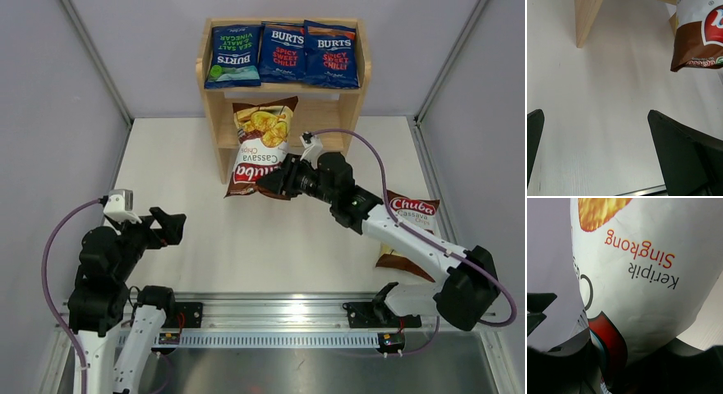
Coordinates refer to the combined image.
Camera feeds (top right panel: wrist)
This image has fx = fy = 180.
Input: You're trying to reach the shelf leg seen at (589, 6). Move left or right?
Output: left
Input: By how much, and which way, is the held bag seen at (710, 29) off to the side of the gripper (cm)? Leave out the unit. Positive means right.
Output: +14.4
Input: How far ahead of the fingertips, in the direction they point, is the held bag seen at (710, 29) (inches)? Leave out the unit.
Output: 5.0
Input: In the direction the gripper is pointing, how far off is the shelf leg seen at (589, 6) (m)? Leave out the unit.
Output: 0.328
